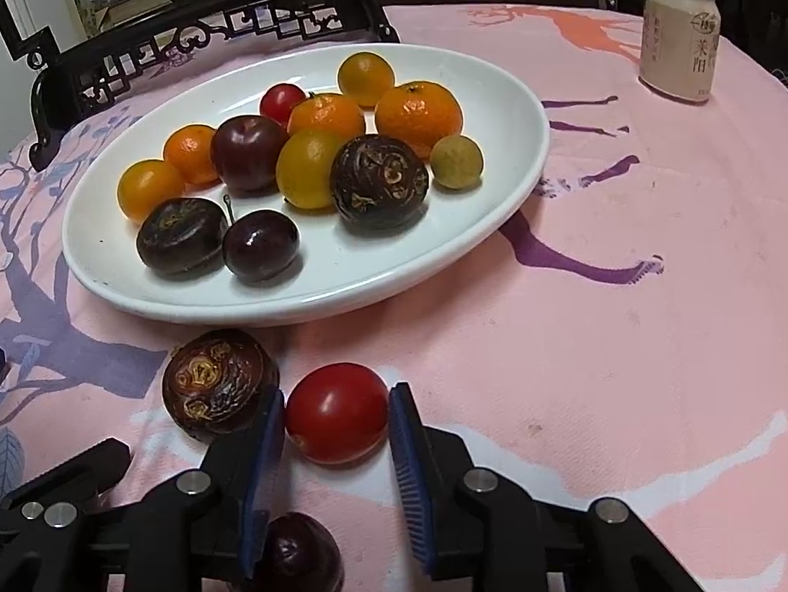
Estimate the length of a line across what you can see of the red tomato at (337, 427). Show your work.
True span ≈ 2.9 cm
Edges: (337, 364), (337, 463)
Span in the image = 463 - 364 = 99 px
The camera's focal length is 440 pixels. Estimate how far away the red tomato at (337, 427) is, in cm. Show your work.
Depth = focal length * true span / span in the image = 440 * 2.9 / 99 = 12.9 cm
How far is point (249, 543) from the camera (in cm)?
6.7
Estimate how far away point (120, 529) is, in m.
0.068
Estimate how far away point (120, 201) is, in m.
0.211
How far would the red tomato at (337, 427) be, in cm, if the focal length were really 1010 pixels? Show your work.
Depth = focal length * true span / span in the image = 1010 * 2.9 / 99 = 29.6 cm
